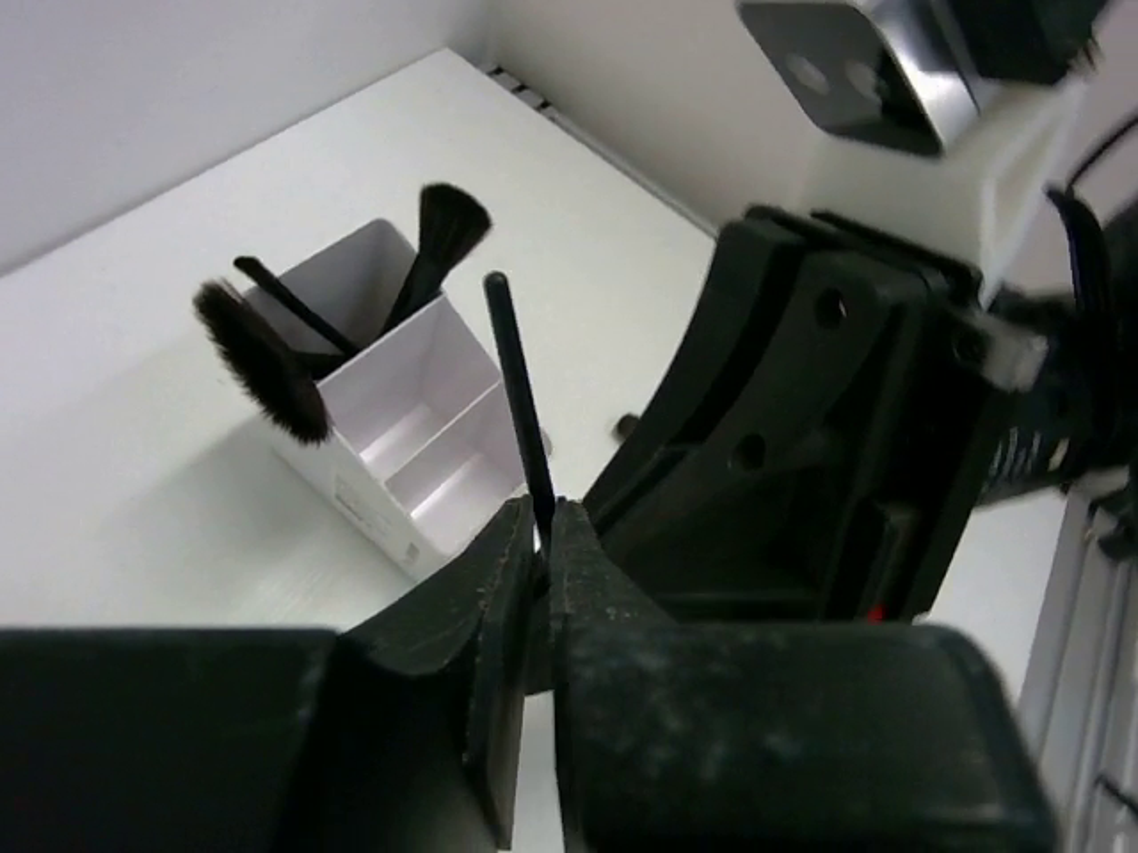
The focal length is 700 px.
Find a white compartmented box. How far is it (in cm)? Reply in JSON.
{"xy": [420, 461], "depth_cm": 36.6}
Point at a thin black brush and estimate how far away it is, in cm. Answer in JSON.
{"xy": [258, 274], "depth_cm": 30.8}
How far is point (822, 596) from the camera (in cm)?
16.2
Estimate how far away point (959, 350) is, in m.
0.132
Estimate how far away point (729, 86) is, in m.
0.602
